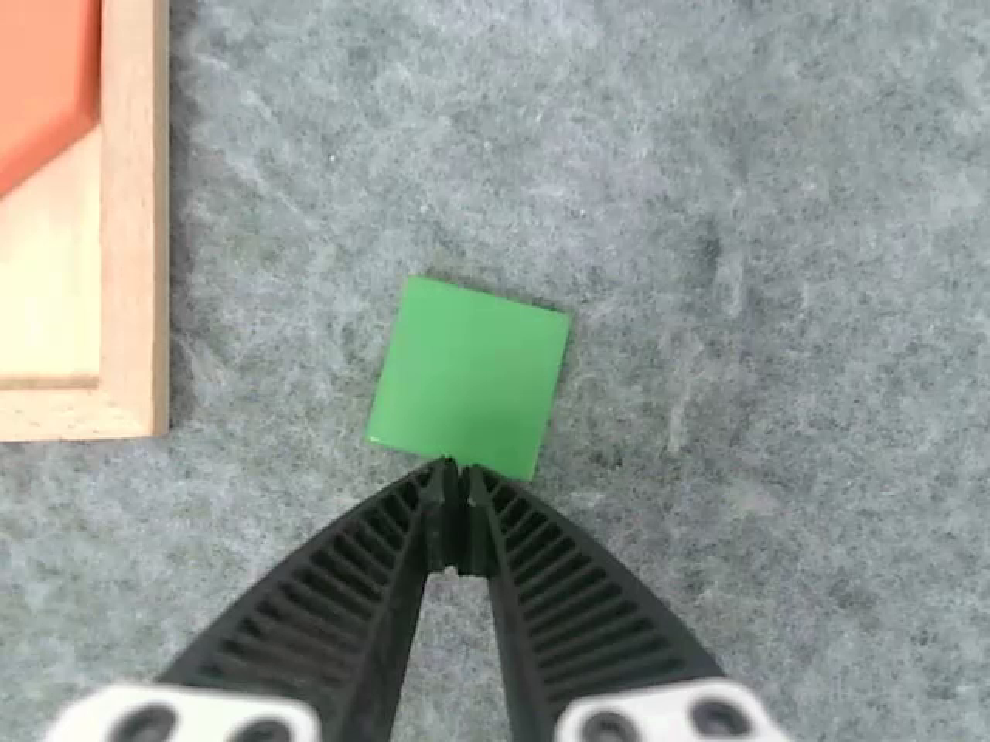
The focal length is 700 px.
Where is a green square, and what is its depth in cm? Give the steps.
Location: (472, 376)
Endpoints: (384, 356), (553, 399)
Span in the image = sqrt((553 - 384)**2 + (399 - 356)**2) = 174 px
Physical span ~ 3.6 cm
Distance from the camera = focal length * physical span / span in the image = 700 * 3.6 / 174 = 14.5 cm
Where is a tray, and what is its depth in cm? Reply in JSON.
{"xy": [133, 232], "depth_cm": 13.2}
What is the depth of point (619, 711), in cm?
7.4
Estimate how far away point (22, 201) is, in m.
0.135
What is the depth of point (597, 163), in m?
0.156
